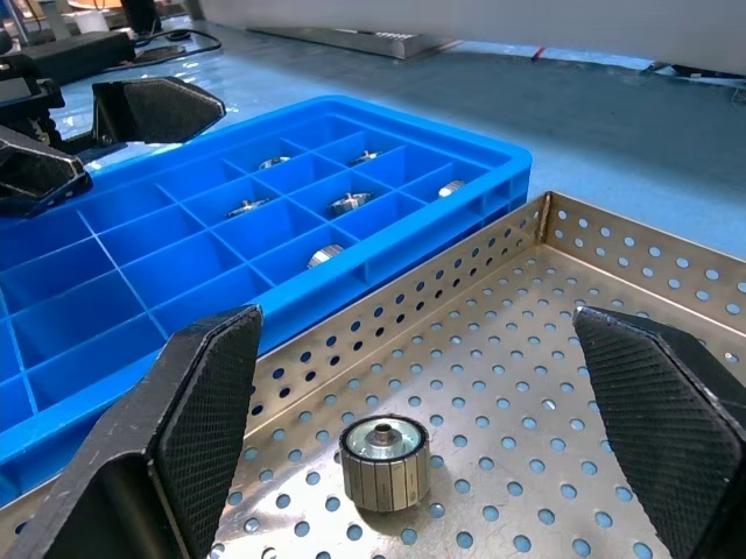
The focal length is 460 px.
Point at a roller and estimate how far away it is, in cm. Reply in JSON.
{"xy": [382, 461], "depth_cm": 16.4}
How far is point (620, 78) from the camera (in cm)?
54.8
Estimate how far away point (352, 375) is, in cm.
23.7
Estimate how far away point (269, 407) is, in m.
0.213
